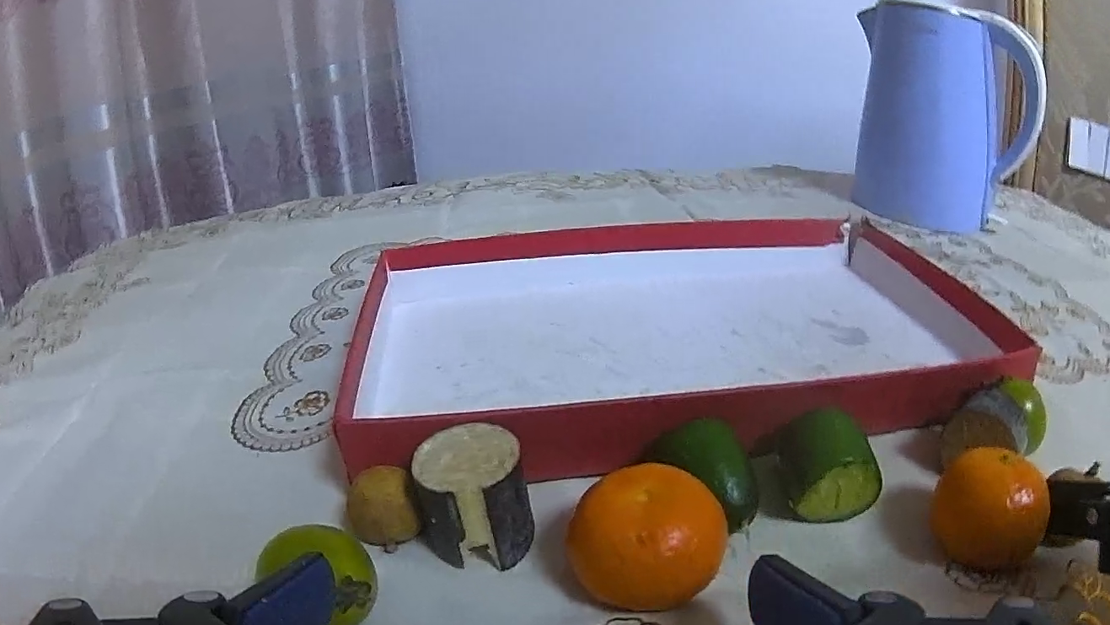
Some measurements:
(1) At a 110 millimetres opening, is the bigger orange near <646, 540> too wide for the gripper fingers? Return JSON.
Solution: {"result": false}
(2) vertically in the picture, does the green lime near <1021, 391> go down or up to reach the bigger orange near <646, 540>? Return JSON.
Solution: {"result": "down"}
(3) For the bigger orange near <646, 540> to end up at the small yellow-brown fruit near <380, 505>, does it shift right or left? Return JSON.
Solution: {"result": "left"}
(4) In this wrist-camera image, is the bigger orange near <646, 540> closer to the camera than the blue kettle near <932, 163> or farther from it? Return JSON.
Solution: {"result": "closer"}
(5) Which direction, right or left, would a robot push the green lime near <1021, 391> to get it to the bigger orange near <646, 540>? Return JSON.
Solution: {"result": "left"}
